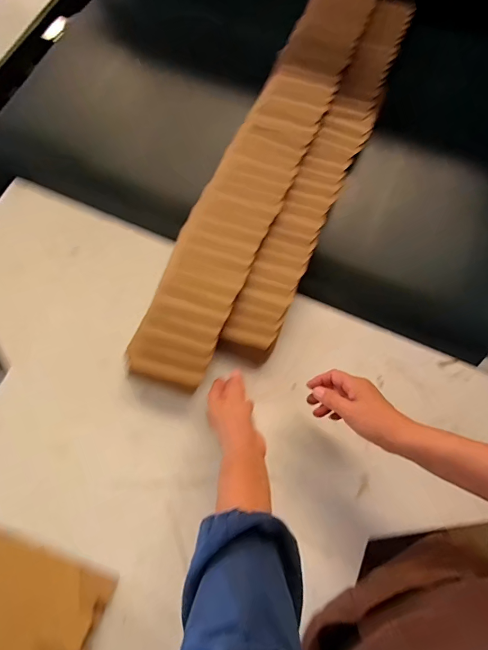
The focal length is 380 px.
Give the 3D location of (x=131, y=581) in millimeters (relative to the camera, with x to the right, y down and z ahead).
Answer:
(-161, 369, 564)

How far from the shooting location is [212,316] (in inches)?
22.79

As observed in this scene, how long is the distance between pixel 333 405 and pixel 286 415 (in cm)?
13.8

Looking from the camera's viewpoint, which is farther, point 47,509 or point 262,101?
point 262,101

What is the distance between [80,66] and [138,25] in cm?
16.5

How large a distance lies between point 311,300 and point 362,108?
40.3 cm

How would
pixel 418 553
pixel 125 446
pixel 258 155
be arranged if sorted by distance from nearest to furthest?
pixel 418 553, pixel 125 446, pixel 258 155

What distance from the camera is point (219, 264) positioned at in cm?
59.9

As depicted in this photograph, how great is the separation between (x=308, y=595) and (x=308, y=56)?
0.930 metres

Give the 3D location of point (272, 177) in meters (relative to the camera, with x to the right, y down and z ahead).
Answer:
(0.050, -0.251, 0.641)

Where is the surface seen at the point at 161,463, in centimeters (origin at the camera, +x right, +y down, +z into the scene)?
(-12.4, 20.8, 58.2)

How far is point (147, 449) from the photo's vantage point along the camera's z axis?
1.929ft

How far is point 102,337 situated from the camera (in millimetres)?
618

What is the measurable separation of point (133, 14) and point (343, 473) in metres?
1.039

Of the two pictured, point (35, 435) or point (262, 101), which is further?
point (262, 101)

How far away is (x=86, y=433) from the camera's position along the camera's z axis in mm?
604

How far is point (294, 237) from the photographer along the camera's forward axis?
63.0cm

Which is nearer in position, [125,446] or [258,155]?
[125,446]

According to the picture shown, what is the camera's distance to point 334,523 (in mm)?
570

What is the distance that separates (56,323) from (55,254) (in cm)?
12.7

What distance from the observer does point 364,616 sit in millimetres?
431

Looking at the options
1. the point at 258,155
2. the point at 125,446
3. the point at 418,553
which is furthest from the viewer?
the point at 258,155

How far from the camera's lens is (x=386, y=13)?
0.777 m
